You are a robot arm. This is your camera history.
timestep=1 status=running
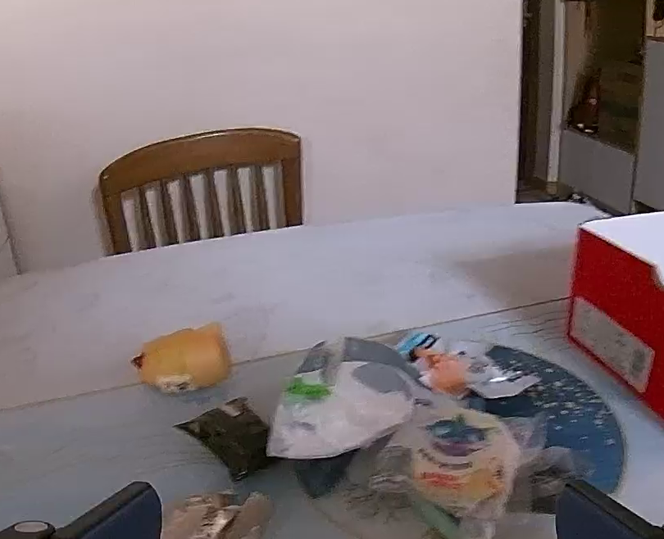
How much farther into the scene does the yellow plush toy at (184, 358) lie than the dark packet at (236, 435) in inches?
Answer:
Approximately 2.5 in
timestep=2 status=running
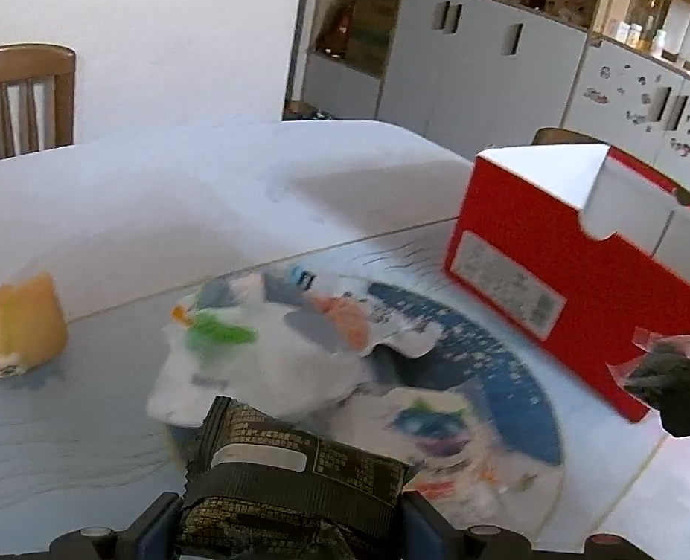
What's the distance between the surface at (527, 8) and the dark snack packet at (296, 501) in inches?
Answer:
Approximately 96.0 in
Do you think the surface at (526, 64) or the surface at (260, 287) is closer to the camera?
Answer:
The surface at (260, 287)
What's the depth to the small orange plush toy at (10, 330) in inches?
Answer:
Approximately 10.1 in
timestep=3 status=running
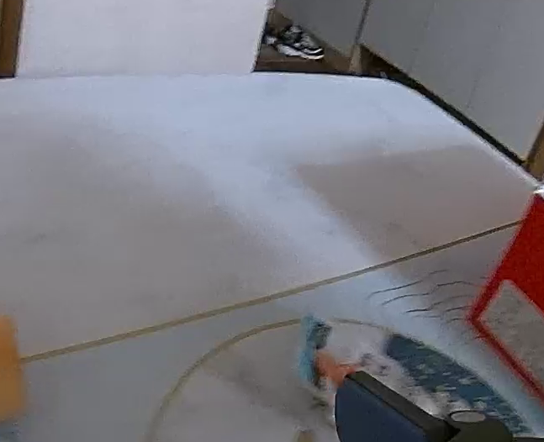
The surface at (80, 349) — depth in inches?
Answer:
Approximately 12.3 in
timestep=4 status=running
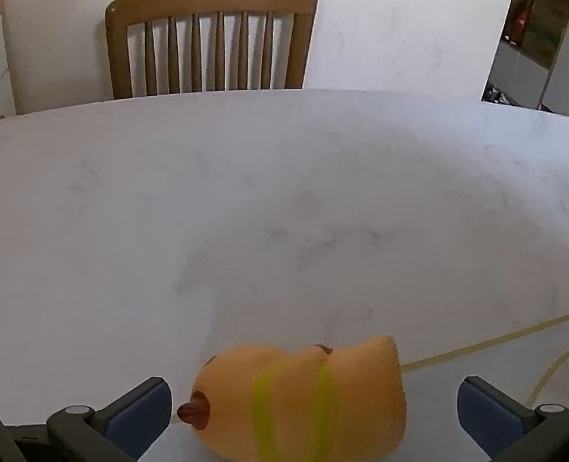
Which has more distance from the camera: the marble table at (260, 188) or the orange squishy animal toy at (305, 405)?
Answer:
The marble table
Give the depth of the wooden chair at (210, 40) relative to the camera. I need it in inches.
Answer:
Approximately 36.4 in
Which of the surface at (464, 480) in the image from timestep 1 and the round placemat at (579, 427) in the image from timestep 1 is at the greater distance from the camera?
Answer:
The round placemat at (579, 427) in the image from timestep 1
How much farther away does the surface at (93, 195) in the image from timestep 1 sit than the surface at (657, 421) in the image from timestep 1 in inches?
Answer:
Approximately 34.9 in
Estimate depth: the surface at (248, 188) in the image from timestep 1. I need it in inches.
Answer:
Approximately 54.4 in
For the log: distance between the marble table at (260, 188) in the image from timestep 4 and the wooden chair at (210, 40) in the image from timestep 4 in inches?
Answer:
Approximately 29.9 in
